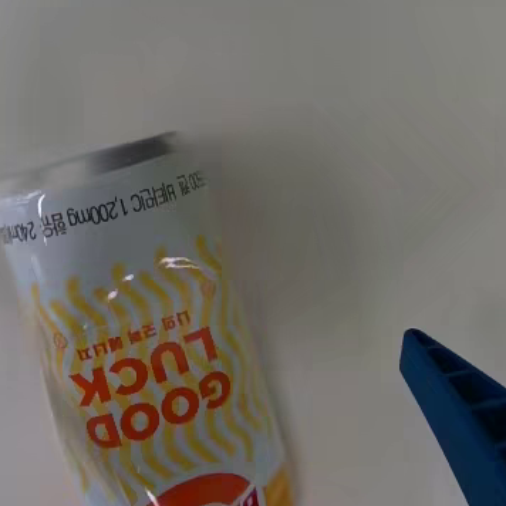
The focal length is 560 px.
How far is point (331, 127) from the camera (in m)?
0.167
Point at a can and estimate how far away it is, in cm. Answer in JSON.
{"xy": [148, 402], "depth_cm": 12.1}
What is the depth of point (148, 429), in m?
0.121
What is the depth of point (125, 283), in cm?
11.9
